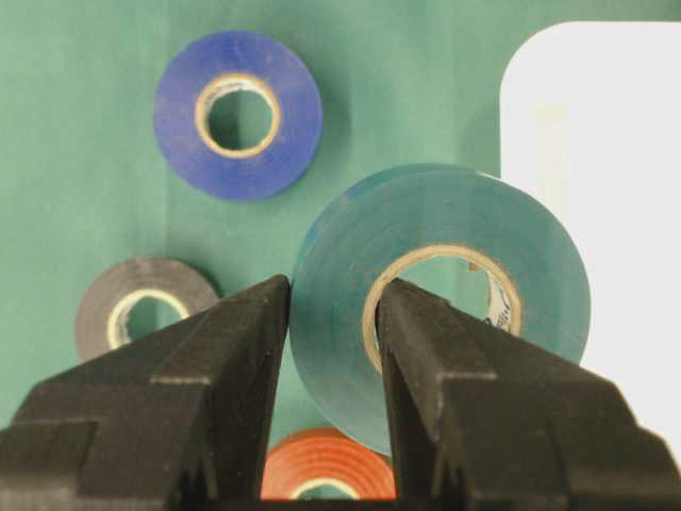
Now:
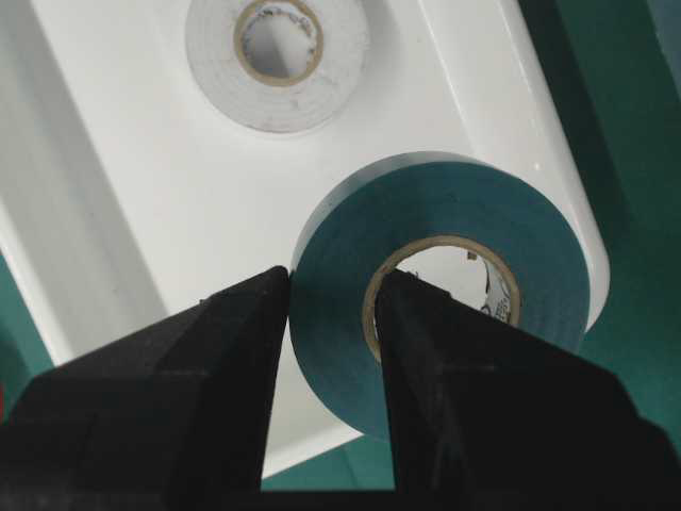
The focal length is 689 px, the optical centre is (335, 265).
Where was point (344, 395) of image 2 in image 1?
moved
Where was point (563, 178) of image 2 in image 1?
out of view
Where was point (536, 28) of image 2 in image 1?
out of view
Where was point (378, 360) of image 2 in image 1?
moved
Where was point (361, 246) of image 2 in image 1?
moved
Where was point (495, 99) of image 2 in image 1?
out of view
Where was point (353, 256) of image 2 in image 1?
moved
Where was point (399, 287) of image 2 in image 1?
on the gripper
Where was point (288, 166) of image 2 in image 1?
out of view
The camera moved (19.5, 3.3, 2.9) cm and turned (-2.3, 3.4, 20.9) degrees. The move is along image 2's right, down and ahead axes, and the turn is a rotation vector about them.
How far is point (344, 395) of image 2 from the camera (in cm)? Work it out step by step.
Match in image 1: it moved, so can't triangulate
Depth: about 15.0 cm
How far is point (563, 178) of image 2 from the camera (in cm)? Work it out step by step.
Match in image 1: out of view, so can't triangulate
Depth: about 27.6 cm
